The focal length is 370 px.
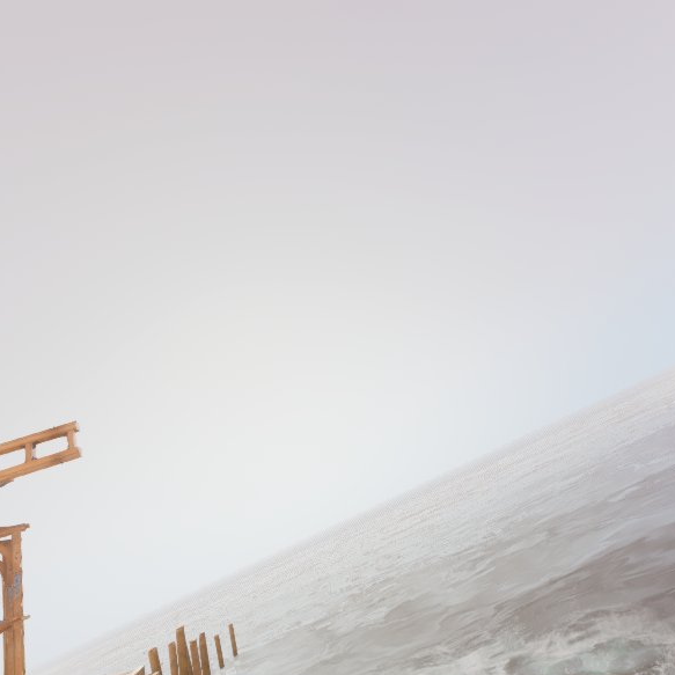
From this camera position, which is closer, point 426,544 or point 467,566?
point 467,566

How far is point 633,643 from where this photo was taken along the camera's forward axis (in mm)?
6726

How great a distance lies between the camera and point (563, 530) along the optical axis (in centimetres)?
1537

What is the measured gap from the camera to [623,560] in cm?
1024

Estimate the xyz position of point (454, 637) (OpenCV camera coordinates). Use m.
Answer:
(3.18, 8.23, 10.32)

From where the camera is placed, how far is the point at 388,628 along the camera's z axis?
13.5 metres

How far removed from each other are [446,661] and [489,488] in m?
42.7

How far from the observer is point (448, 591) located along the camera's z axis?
1448 cm

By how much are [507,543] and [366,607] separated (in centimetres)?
724

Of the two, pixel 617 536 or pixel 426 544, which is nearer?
pixel 617 536

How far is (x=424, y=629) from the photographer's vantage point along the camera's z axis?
1185cm

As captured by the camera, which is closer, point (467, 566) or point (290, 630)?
point (467, 566)

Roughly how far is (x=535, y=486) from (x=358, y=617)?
20.5 metres

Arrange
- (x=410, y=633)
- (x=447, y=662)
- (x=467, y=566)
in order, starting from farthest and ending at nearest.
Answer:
(x=467, y=566)
(x=410, y=633)
(x=447, y=662)

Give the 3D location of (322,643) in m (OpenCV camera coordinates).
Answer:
(-0.65, 12.53, 15.29)

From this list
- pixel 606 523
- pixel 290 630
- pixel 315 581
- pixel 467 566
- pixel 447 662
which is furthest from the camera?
pixel 315 581

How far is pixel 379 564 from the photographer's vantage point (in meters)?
28.2

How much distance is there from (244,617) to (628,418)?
180ft

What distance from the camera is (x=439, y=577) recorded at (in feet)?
55.9

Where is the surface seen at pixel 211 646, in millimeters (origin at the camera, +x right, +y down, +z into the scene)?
(-9098, 22162, 26529)

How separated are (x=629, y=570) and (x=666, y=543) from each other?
4.98ft

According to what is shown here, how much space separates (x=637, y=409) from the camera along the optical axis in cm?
6286

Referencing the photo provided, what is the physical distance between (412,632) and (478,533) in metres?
12.5
